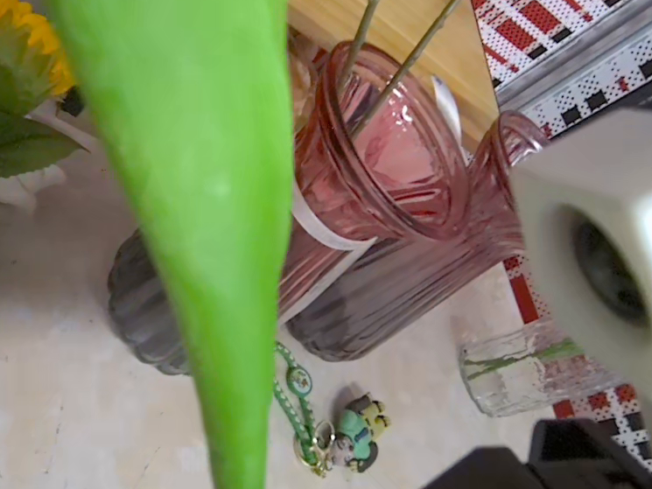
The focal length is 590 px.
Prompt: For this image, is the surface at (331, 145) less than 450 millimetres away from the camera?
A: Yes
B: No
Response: A

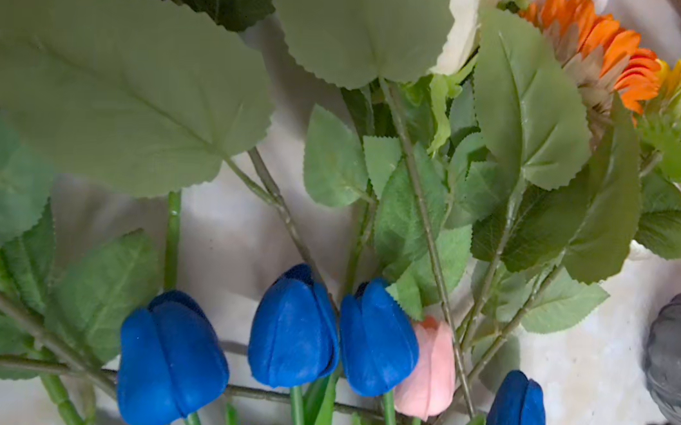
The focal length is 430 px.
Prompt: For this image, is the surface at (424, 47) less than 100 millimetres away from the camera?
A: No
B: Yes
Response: A

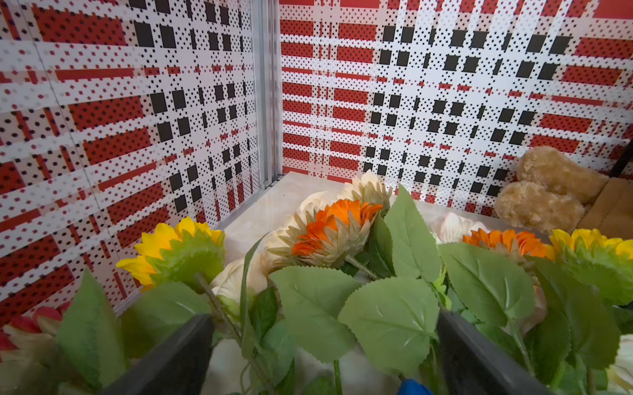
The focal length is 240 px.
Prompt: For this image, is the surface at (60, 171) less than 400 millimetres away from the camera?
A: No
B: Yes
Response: B

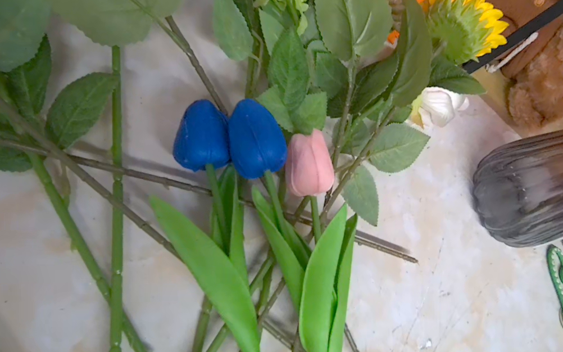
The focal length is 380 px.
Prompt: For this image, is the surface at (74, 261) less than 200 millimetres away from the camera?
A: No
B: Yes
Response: A

